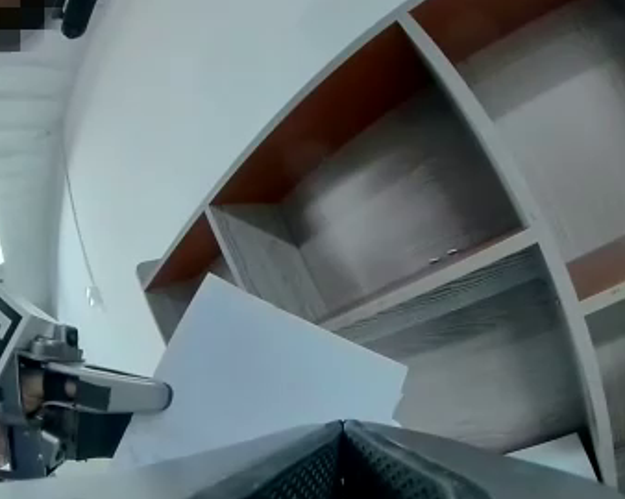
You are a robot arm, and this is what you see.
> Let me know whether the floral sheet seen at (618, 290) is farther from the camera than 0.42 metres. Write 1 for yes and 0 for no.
Not in frame.
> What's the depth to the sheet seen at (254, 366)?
0.212 metres.
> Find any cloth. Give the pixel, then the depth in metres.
Not found.
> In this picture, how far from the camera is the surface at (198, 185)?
0.618 metres.
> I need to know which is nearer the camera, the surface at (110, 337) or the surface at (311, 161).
The surface at (311, 161).
